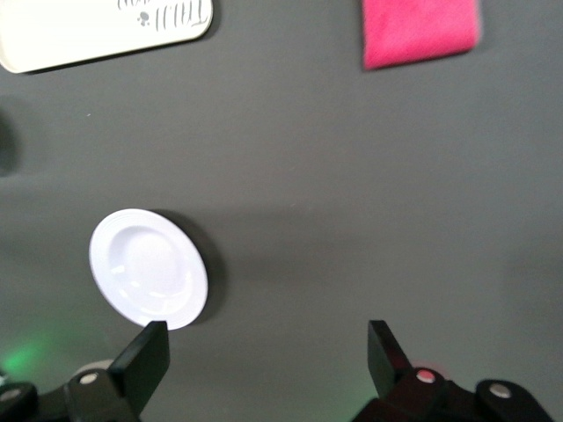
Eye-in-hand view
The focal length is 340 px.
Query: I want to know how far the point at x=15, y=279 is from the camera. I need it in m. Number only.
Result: 0.702
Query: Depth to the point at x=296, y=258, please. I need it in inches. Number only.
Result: 20.1
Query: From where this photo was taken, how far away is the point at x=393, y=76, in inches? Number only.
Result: 15.9
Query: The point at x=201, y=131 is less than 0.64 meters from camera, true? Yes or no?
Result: Yes
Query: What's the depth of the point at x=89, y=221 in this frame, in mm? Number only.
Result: 600
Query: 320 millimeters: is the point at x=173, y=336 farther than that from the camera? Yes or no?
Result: Yes
